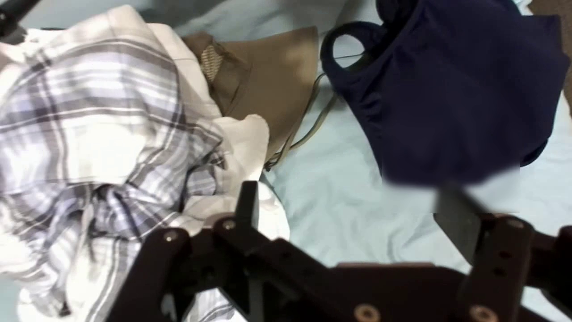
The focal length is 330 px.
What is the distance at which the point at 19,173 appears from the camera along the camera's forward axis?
0.763ft

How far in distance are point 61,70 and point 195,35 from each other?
18.0 cm

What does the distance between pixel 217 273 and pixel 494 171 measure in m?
0.351

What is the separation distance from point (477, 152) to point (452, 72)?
92 millimetres

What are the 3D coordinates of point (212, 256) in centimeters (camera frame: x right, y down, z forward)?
(-2.6, 3.2, 11.2)

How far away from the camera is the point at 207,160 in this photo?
314 mm

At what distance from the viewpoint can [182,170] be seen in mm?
287

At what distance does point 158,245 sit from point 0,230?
8.63 inches

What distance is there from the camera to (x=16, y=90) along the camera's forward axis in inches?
9.21

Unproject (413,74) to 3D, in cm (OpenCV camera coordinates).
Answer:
(13.9, -9.8, 36.4)

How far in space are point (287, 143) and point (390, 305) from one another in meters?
0.343

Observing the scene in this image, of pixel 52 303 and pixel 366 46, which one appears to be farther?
pixel 366 46

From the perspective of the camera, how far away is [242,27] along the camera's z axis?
1.286 feet

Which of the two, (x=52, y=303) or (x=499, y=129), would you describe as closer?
(x=52, y=303)

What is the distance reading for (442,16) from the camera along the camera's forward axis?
0.369m

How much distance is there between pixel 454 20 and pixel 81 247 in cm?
42.7

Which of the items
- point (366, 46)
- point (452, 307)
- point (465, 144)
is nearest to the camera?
point (452, 307)

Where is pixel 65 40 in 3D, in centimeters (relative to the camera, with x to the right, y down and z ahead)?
(-16.8, -9.1, 24.8)

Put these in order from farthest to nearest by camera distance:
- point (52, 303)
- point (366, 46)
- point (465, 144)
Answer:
point (366, 46) → point (465, 144) → point (52, 303)

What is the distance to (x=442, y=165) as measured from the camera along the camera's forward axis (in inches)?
14.50

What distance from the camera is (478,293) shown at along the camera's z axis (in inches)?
2.94

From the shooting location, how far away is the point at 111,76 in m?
0.250

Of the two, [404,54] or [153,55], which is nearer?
[153,55]
